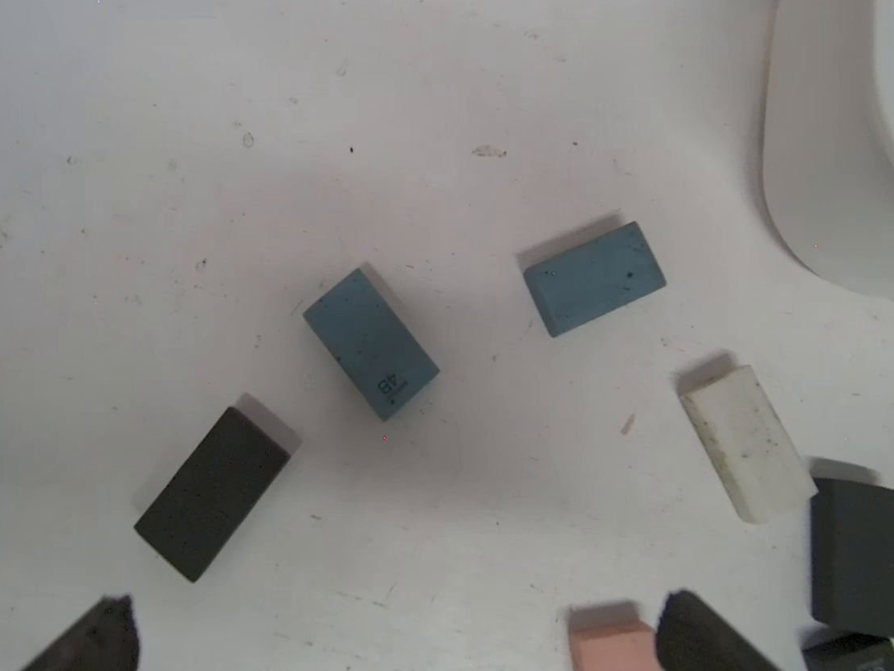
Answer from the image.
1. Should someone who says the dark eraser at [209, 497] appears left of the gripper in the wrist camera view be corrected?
no
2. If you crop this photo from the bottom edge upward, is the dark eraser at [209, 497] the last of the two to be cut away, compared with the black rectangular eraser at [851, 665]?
yes
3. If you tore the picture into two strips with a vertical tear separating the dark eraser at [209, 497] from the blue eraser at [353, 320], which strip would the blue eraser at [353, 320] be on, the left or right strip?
right
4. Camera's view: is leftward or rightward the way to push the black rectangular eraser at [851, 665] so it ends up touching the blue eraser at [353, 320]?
leftward
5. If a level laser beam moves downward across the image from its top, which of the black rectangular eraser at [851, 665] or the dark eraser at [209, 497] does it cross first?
the dark eraser
